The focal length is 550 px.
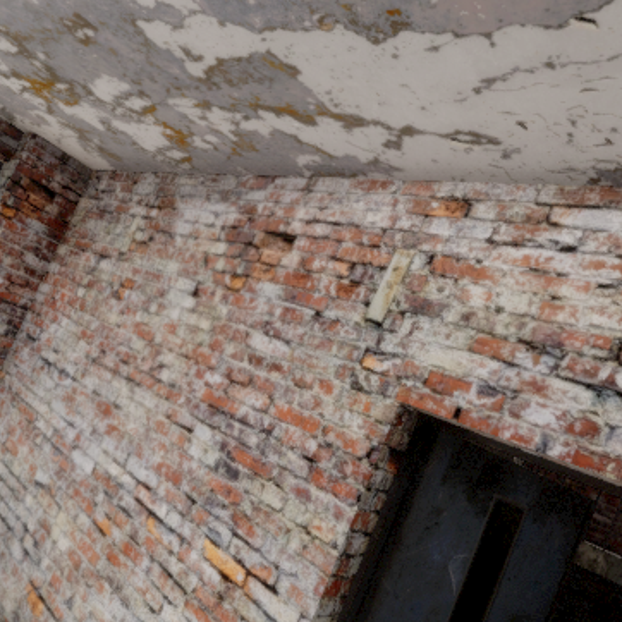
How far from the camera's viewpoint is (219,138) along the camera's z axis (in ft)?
10.0

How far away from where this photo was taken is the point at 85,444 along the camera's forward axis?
3397 mm

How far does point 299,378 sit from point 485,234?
1024 millimetres

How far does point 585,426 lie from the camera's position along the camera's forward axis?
194cm

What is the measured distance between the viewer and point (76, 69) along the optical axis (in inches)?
113

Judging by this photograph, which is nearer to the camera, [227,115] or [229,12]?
[229,12]

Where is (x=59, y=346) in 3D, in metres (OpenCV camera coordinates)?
(-1.96, 0.28, 4.02)

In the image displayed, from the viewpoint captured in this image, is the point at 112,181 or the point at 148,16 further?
the point at 112,181

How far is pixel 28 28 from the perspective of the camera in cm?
261

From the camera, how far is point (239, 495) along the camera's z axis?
258 centimetres

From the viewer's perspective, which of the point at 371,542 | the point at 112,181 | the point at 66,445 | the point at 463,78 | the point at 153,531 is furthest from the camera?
the point at 112,181

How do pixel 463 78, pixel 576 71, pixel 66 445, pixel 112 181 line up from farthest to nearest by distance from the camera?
pixel 112 181 > pixel 66 445 > pixel 463 78 > pixel 576 71

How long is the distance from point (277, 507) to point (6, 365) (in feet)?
10.5

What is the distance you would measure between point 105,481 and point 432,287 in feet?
7.21

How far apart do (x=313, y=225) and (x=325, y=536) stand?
155cm

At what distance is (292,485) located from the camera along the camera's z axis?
244cm

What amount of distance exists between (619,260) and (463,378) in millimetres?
660

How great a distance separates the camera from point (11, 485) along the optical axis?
3.72m

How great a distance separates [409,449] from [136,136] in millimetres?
2580

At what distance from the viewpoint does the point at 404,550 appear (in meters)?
2.44

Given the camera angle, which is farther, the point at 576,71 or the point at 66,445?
the point at 66,445

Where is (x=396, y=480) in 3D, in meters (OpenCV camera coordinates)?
(0.35, 0.73, 2.42)

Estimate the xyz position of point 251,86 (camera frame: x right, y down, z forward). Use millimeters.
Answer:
(-270, -967, 2405)
